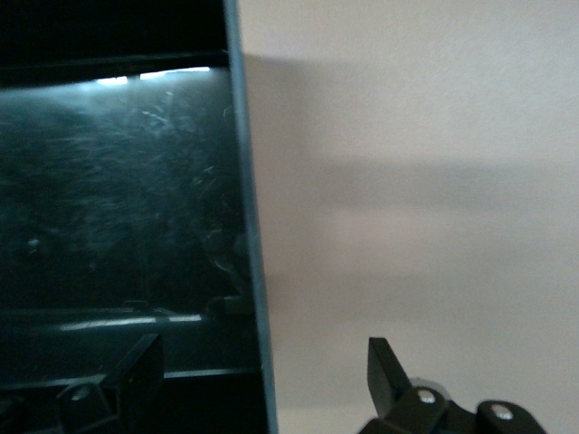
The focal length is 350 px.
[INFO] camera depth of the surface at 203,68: 21.0 centimeters
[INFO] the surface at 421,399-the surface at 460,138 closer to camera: The surface at 421,399
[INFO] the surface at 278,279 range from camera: 24.2 centimeters
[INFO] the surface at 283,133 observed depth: 21.8 centimeters
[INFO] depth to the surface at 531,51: 21.0 centimeters
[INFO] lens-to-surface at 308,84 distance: 21.2 centimeters
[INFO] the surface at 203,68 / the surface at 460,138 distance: 16.6 centimeters
